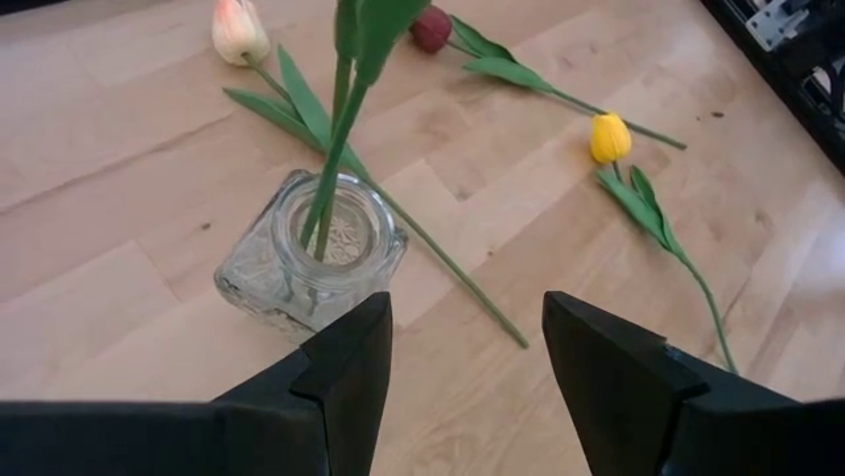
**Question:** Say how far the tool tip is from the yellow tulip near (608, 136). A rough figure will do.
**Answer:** Roughly 13 inches.

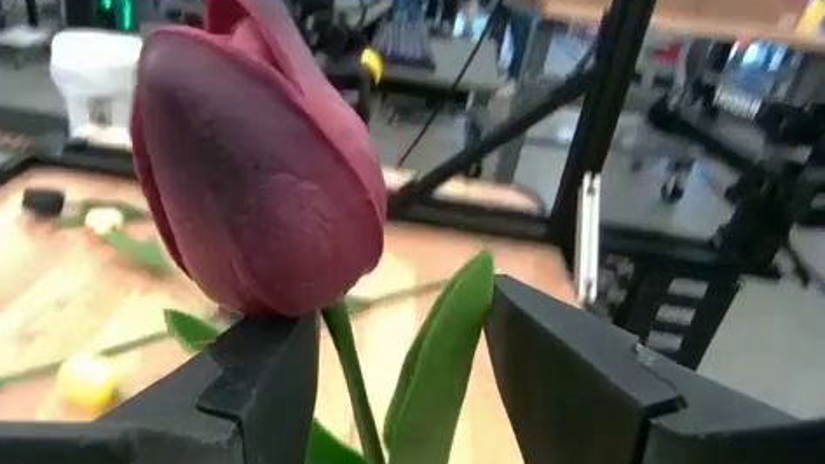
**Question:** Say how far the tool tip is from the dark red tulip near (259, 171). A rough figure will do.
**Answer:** Roughly 2 inches.

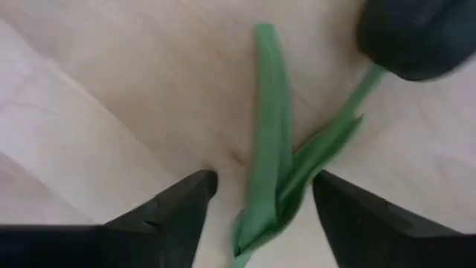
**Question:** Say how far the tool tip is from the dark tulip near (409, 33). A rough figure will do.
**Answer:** Roughly 3 inches.

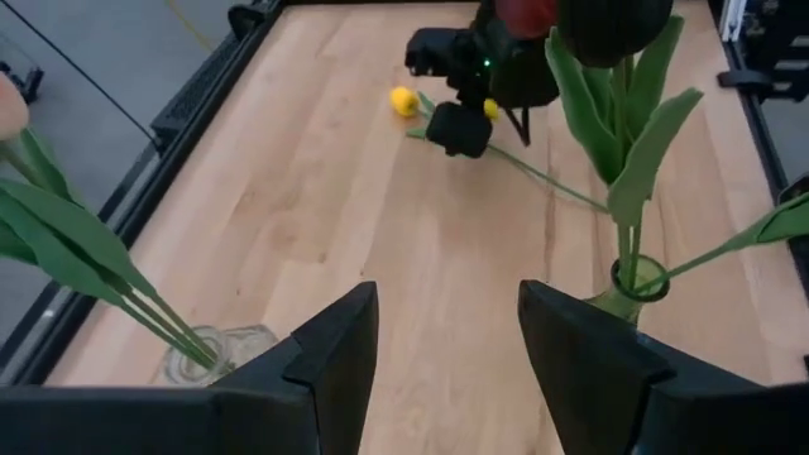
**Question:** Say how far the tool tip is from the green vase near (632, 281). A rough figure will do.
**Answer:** Roughly 8 inches.

